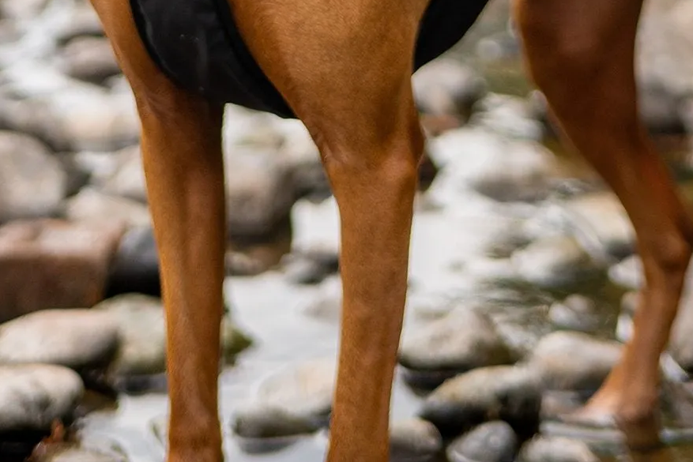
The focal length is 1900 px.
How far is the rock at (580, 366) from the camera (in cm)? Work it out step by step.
Edges: (527, 360), (618, 360)
True size ≈ 19.3 cm
Size in the image = 618 − 527 = 91 px
Distance from the camera = focal length × true size / size in the image = 1900 × 19.3 / 91 = 403.0 cm
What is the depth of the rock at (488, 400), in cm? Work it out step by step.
Edges: (422, 403), (541, 401)
True size ≈ 23.9 cm
Size in the image = √((541 − 422)² + (403 − 401)²) = 119 px
Distance from the camera = focal length × true size / size in the image = 1900 × 23.9 / 119 = 381.6 cm
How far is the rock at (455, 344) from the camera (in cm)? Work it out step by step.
Edges: (398, 362), (504, 339)
True size ≈ 23.1 cm
Size in the image = √((504 − 398)² + (362 − 339)²) = 108 px
Distance from the camera = focal length × true size / size in the image = 1900 × 23.1 / 108 = 406.4 cm
